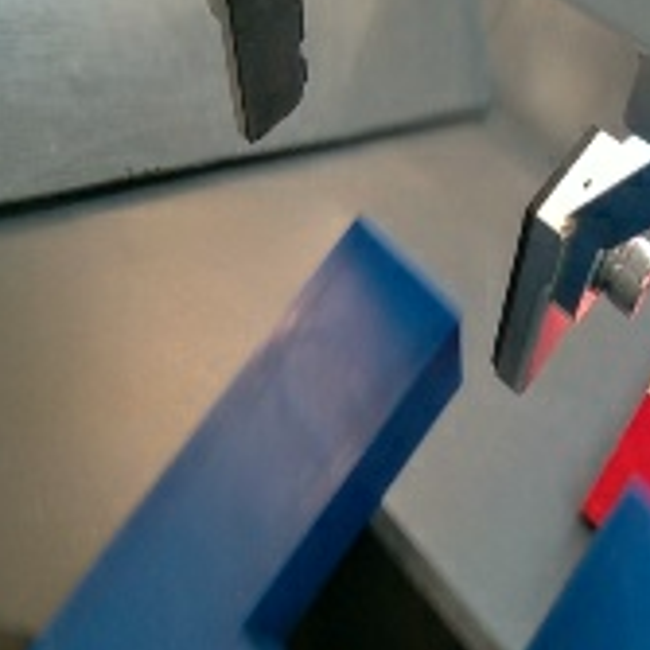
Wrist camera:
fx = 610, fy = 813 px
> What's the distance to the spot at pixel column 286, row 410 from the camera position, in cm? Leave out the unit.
12.5
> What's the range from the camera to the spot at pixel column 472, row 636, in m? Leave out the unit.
0.131
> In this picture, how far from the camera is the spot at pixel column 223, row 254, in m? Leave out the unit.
0.285
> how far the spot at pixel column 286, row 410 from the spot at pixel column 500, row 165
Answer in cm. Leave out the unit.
39.1
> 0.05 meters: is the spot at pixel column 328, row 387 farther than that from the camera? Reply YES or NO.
YES
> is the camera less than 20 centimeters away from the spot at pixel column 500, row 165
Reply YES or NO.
NO
